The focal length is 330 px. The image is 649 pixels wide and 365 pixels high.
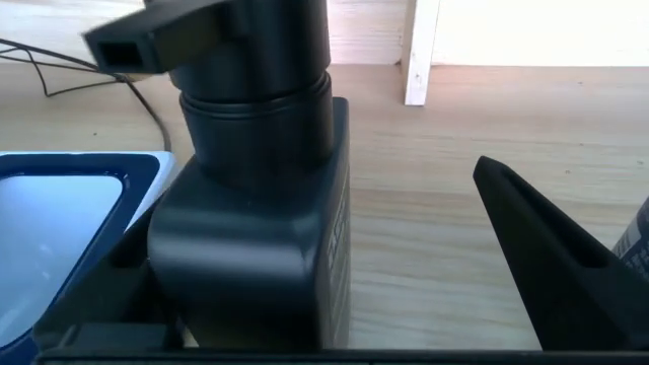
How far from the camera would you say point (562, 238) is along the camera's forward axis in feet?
0.28

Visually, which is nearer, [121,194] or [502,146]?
[121,194]

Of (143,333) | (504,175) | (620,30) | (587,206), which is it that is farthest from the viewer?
(620,30)

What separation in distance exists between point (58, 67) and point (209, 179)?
514 mm

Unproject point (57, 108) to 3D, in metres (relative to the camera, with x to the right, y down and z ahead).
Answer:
(-0.280, -0.078, 0.346)

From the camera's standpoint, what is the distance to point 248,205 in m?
0.06

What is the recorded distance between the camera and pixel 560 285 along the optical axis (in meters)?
0.08

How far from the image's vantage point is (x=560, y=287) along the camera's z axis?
7.8cm

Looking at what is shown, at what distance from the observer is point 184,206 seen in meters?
0.06

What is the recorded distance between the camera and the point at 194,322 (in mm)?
71

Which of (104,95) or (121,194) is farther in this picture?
(104,95)

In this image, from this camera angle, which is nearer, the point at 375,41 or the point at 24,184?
the point at 24,184

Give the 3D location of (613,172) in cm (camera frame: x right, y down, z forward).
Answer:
(18.8, -0.7, 21.6)

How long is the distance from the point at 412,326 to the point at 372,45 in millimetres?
310

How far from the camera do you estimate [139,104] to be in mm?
339

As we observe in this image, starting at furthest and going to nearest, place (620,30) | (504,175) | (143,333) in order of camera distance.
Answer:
(620,30) > (504,175) > (143,333)

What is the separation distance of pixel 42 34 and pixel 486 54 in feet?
1.81

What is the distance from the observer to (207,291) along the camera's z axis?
0.208 feet

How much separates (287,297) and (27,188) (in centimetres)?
13.8

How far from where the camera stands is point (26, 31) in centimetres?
43.6

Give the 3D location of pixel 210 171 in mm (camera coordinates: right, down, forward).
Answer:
(-23, -2, 67)

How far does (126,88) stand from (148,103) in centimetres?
6.3

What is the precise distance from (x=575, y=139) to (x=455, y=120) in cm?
8.5
